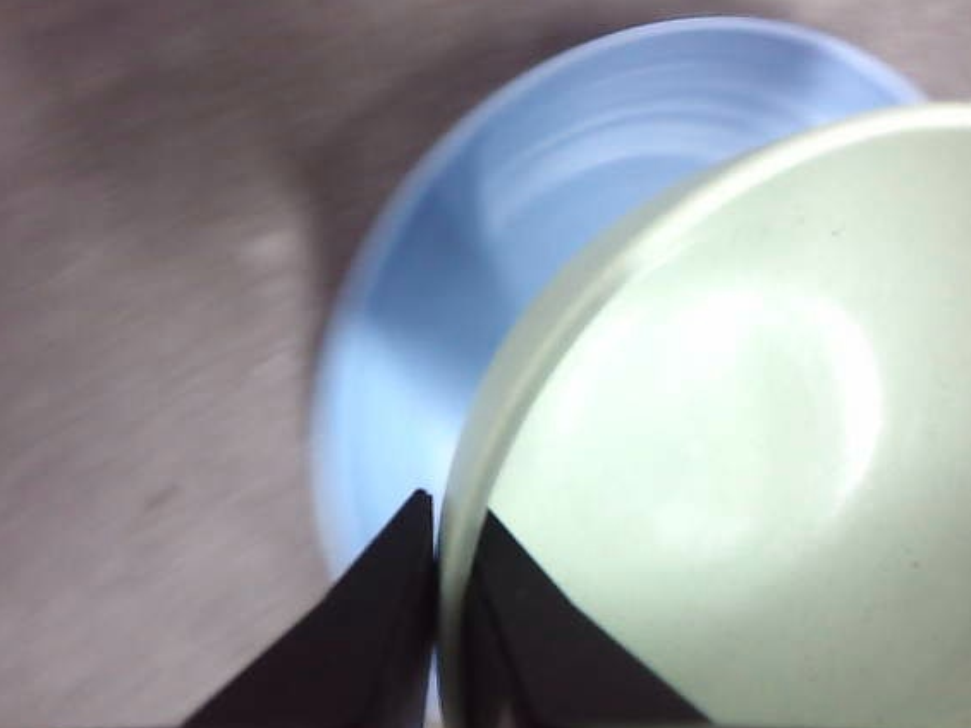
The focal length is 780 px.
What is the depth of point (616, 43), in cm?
19.0
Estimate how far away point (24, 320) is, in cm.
19.1
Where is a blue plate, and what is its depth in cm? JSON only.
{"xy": [641, 109], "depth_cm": 20.3}
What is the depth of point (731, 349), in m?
0.142
